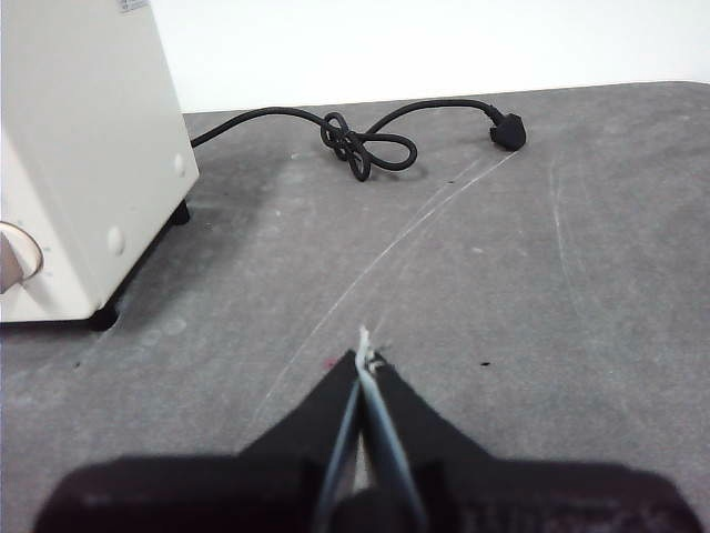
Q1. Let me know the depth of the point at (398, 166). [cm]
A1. 47.4

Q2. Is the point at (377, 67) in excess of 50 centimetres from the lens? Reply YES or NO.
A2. YES

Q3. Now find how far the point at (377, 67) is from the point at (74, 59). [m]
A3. 0.479

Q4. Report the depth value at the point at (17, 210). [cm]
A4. 25.8

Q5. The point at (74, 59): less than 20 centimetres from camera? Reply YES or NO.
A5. NO

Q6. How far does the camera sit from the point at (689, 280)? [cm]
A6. 33.0

